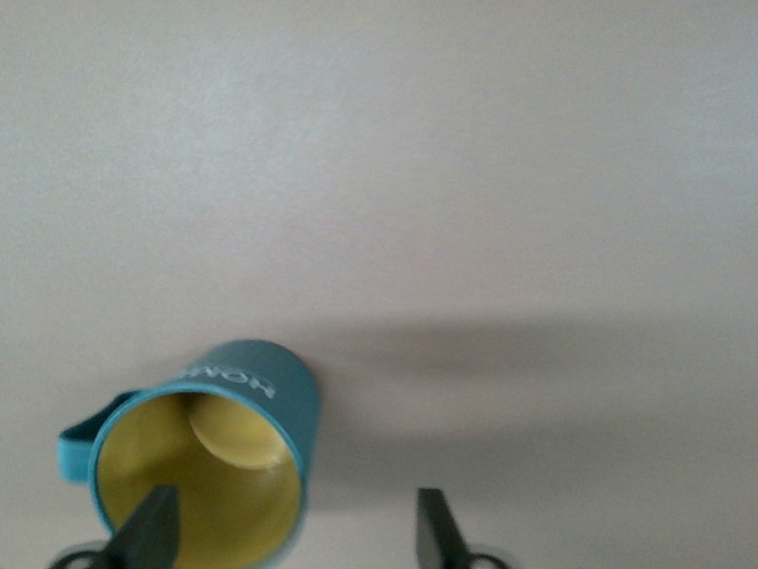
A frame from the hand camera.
hmm, the cup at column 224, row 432... left of my hand or right? Left, as far as I can tell.
Does the handle lie closer than 0.3m to the tips of the claw? yep
How far away along the pointing direction is the cup from the gripper fingertips? No need to be exact. Approx. 0.13m.
